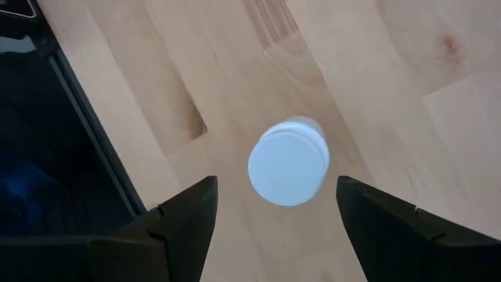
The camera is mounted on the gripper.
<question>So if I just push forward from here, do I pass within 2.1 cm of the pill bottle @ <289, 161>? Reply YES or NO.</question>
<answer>YES.</answer>
